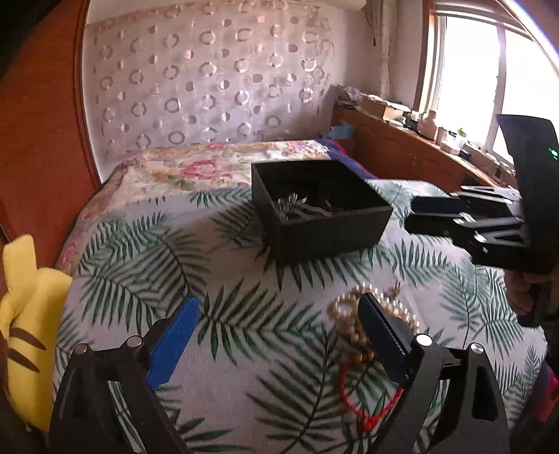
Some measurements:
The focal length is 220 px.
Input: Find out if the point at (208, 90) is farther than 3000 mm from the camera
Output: no
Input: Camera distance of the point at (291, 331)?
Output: 161 mm
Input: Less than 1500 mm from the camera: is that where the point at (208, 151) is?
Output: yes
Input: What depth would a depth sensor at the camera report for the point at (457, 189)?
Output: 942 mm
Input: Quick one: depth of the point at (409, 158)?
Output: 1251 mm
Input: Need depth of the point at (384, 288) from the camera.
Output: 195 mm
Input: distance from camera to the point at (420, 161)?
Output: 1167 mm
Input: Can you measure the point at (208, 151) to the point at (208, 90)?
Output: 838 mm
